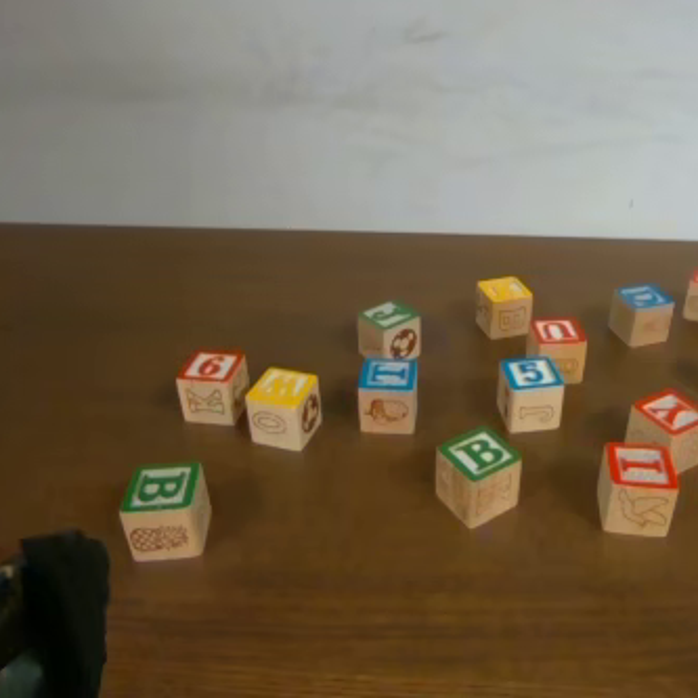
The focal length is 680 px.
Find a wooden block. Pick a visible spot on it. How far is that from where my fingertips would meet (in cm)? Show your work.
Where the fingertips would meet: at (436, 563), depth ≈ 9.5 cm
Wooden block: at (164, 508), depth ≈ 28.9 cm
Forward = object depth - fingertip depth = 28.9 - 9.5 = 19.4 cm
Right of the fingertips ≈ -11.8 cm
Down from the fingertips ≈ 4.5 cm
Straight-line distance = √(forward² + right² + down²) = √(19.4² + (-11.8)² + 4.5²) = 23.1 cm
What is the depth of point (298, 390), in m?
0.36
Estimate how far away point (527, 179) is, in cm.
59.8
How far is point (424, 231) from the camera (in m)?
0.63
